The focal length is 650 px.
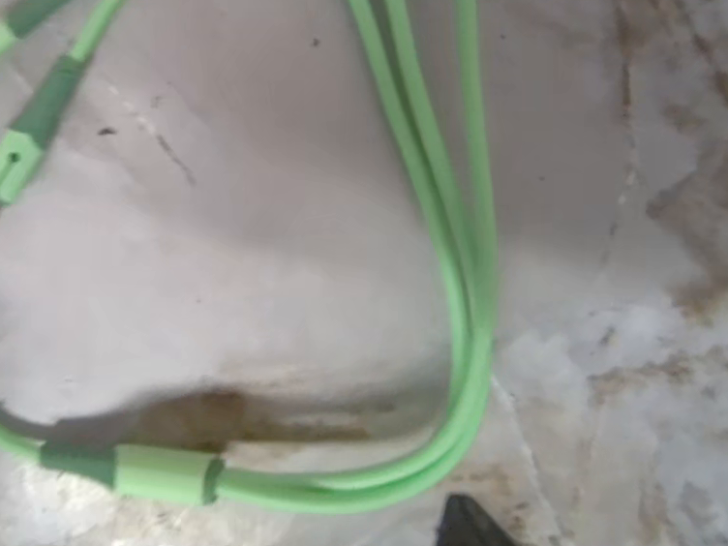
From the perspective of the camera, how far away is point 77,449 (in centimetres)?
14.5

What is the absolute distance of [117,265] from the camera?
0.136m

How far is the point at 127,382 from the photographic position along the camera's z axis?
14.4 cm

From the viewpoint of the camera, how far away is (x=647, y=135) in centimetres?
14.5

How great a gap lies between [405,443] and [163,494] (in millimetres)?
54

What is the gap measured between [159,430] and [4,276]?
0.048 m

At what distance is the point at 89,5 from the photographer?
120 millimetres

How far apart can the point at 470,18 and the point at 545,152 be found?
0.030 m

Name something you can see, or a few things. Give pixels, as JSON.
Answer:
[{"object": "light green cable", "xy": [478, 149]}]

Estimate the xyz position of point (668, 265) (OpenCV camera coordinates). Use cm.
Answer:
(5.9, -0.3, 15.3)

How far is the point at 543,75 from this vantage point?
138mm

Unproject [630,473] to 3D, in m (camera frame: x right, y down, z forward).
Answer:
(0.053, 0.038, 0.165)

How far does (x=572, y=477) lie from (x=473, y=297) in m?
0.043

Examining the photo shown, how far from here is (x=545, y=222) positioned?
147 millimetres

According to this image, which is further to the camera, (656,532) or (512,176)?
(656,532)

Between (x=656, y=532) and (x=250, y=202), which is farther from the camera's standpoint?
(x=656, y=532)

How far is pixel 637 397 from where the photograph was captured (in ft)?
0.525

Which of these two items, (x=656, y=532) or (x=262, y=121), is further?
(x=656, y=532)
